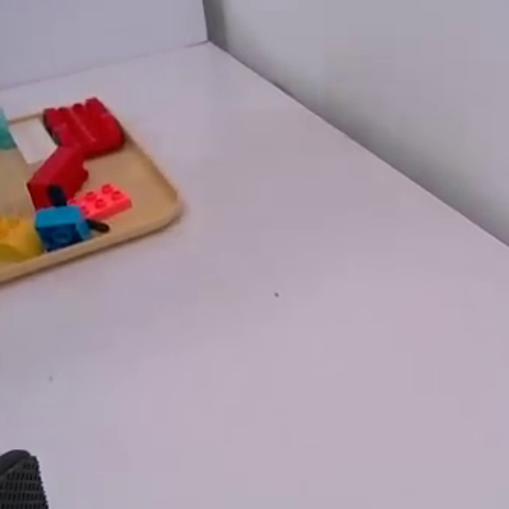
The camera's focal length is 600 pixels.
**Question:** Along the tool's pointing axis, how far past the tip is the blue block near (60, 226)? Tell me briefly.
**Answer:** 346 mm forward.

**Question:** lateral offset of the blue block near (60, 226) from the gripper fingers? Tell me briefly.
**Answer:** About 203 mm to the left, I think.

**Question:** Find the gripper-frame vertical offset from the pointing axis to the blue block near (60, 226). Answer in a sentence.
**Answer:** Go 100 mm down.

